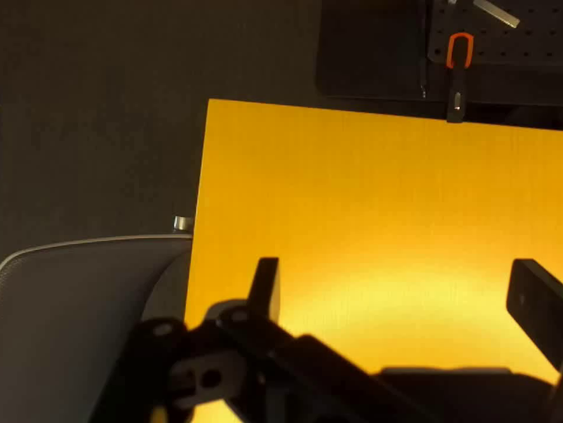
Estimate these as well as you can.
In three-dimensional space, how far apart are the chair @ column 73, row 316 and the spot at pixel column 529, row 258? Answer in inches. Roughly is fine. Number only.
23

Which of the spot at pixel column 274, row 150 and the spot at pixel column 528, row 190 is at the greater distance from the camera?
spot at pixel column 274, row 150

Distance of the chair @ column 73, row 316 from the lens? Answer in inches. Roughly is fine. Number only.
24

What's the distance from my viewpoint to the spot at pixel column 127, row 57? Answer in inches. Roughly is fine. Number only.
66

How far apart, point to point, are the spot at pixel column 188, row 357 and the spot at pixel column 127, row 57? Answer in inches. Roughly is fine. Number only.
69

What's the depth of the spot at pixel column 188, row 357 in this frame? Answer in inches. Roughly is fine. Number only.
4

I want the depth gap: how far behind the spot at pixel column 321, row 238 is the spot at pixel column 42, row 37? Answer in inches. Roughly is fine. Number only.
48

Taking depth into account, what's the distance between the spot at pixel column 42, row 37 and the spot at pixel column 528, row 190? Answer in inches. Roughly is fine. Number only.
75

